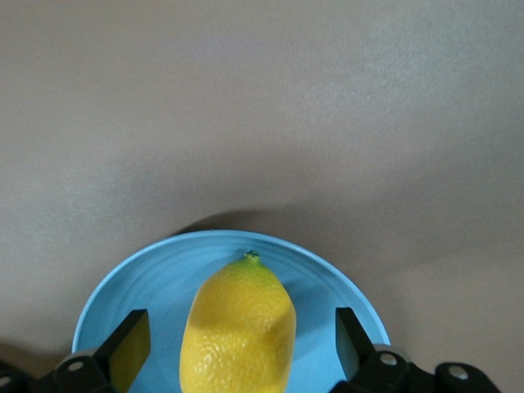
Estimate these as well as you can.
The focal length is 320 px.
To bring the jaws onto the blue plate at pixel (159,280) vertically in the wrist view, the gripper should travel 1 mm up.
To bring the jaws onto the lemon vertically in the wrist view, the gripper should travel 2 mm down.
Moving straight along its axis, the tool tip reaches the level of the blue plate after 43 mm.
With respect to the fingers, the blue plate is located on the left.
